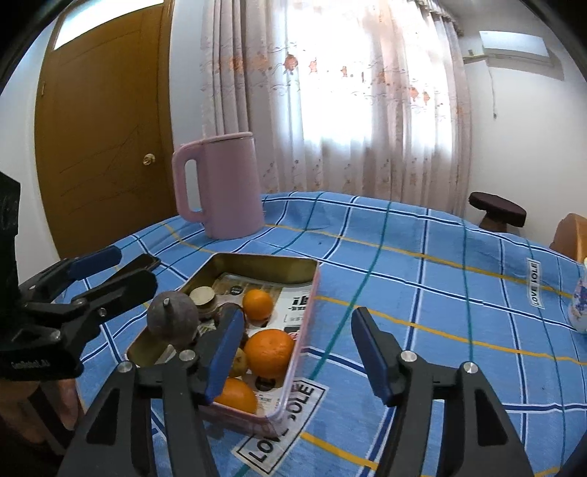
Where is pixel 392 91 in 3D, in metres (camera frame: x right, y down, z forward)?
(0.618, -1.032, 1.075)

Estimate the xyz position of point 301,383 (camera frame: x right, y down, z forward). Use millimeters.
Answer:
(4, 116, 176)

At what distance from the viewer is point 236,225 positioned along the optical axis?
450mm

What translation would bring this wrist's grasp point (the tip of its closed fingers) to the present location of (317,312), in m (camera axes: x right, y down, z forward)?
(0.024, 0.033, 0.128)

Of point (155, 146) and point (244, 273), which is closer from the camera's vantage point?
point (244, 273)

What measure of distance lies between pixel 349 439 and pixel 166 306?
0.177 meters

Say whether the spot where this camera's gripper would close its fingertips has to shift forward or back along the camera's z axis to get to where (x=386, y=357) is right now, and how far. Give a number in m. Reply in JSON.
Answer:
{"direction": "back", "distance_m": 0.054}

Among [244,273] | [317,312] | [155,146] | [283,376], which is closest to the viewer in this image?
[283,376]

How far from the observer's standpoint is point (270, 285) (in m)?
0.305

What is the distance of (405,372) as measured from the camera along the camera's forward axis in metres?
0.068

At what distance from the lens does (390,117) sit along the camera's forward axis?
3.740ft

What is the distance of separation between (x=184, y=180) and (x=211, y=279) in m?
0.215

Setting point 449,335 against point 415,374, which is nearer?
point 415,374

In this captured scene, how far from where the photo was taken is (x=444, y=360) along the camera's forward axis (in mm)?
171

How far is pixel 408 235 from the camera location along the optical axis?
0.361 metres

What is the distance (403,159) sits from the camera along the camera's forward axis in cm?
134.4

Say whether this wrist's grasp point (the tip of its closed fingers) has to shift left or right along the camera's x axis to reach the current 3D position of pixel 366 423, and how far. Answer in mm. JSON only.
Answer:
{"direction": "right", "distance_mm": 55}

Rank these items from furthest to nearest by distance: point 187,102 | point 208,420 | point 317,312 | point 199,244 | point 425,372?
point 187,102 > point 199,244 > point 317,312 > point 208,420 > point 425,372

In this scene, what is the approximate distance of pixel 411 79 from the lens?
111.2 cm

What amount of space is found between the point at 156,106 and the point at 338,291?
1141 mm

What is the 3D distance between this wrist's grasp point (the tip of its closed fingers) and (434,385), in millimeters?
86

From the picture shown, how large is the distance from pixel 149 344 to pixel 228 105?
98.8 centimetres

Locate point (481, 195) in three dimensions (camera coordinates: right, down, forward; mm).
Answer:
(1658, -514, 1463)

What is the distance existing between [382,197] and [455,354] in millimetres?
1334

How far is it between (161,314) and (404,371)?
0.177m

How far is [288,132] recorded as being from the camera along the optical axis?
1005mm
